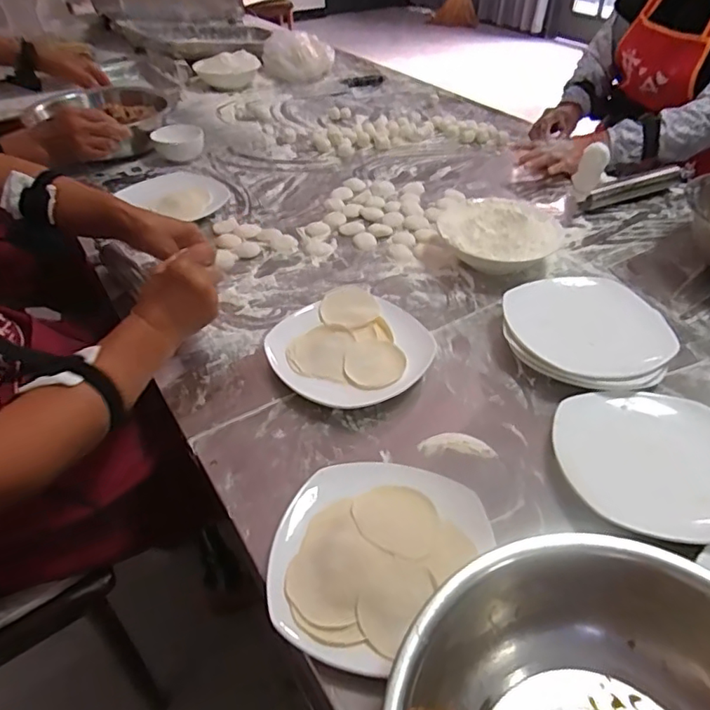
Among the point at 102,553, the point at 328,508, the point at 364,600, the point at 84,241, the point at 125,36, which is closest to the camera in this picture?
the point at 364,600

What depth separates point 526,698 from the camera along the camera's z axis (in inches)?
15.30

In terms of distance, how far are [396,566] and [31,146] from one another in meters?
0.778

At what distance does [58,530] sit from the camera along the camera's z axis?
56.1cm

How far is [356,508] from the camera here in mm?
484

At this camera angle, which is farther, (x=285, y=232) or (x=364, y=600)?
(x=285, y=232)

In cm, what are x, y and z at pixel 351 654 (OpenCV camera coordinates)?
(-0.2, 21.8, 40.1)

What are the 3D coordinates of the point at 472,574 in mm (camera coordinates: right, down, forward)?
(81, 152, 382)

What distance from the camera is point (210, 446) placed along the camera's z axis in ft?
1.851

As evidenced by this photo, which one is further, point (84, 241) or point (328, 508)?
point (84, 241)

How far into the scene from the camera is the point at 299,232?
0.867 meters

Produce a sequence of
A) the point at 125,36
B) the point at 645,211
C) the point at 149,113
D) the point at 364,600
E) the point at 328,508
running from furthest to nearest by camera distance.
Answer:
the point at 125,36 → the point at 149,113 → the point at 645,211 → the point at 328,508 → the point at 364,600

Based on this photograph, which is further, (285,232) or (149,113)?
(149,113)

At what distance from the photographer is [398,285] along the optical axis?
0.765 metres

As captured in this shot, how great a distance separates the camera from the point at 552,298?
68.6 centimetres

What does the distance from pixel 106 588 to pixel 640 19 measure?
4.338 feet

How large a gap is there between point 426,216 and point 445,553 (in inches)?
23.34

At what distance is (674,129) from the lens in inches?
36.84

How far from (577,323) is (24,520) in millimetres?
640

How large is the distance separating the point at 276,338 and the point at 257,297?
4.27 inches

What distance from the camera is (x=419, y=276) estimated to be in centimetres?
77.9

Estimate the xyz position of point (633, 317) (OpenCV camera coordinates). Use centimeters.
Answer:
(32.5, -4.4, 64.5)

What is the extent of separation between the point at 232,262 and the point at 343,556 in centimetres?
49.4
